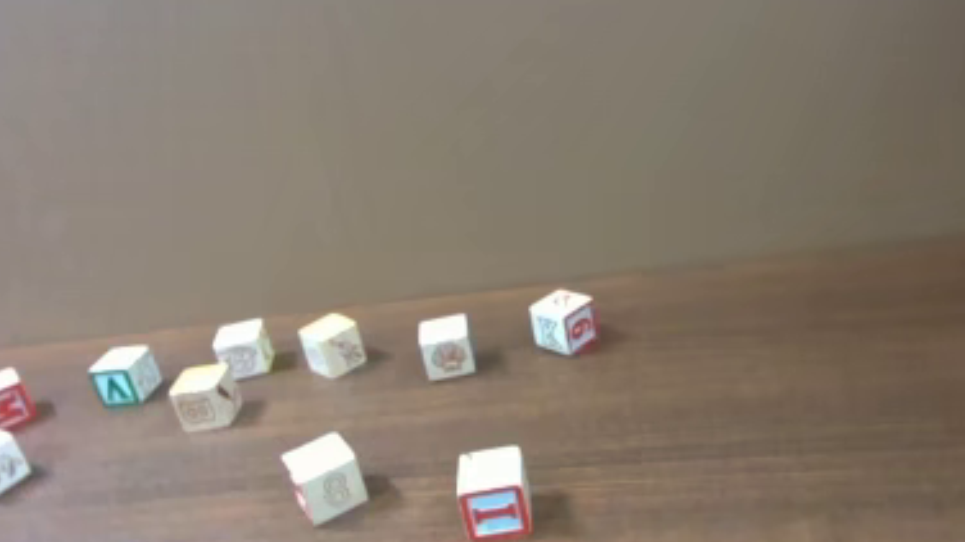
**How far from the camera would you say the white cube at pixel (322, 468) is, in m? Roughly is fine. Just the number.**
0.41

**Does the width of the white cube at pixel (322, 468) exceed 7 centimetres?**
No

